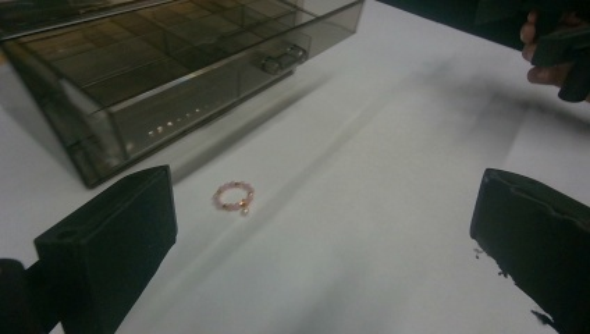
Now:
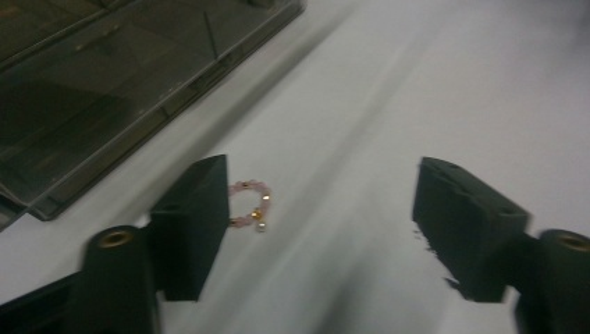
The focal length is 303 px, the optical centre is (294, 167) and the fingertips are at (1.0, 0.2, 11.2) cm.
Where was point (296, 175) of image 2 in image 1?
[273, 183]
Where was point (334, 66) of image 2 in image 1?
[310, 115]
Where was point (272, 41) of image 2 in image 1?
[267, 91]
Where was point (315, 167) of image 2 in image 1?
[287, 179]
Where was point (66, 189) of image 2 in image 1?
[107, 168]
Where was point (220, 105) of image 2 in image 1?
[223, 129]
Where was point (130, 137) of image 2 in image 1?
[157, 140]
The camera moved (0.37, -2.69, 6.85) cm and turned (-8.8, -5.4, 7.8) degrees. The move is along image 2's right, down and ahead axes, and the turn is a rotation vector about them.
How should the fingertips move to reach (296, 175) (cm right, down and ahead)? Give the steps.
Match in image 1: (273, 183)
Lens distortion: small
Corrected for the turn = (273, 183) rotated by (8.8, 5.4, -7.8) degrees = (301, 137)
Disparity in y = 137 - 175 = -38 px
Pixels from centre = 137 - 167 = -30 px
Depth = (focal length * move down - pixels from centre * move ahead) / disparity = (303 * (-2.69) - (-30) * 6.85) / (-38) = (-815.07 - (-205.5)) / (-38) = -609.57 / (-38) = 16.0 cm
Right of the camera = (x - centre x) * depth / focal length = (296 - 294) * 16.0 / 303 = 0.1 cm
Down from the camera = (y - centre y) * depth / focal length = (175 - 167) * 16.0 / 303 = 0.4 cm
From the fingertips = (right, down, depth) - fingertips = (0.1, 0.4, 16.0) - (1.0, 0.2, 11.2) = (-0.9, 0.2, 4.8) cm
Between the fingers? no
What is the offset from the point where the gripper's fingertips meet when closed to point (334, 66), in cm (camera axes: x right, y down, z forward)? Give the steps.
Match in image 1: (310, 115)
Lens distortion: small
Corrected for the turn = (310, 115) rotated by (8.8, 5.4, -7.8) degrees = (329, 61)
Disparity in x = 329 - 334 = -5 px, too small to triangulate
Depth: about 21.4 cm
Right of the camera = (x - centre x) * depth / focal length = (334 - 294) * 21.4 / 303 = 2.8 cm
Down from the camera = (y - centre y) * depth / focal length = (66 - 167) * 21.4 / 303 = -7.1 cm
From the fingertips = (right, down, depth) - fingertips = (2.8, -7.1, 21.4) - (1.0, 0.2, 11.2) = (1.8, -7.3, 10.2) cm
Between the fingers? no
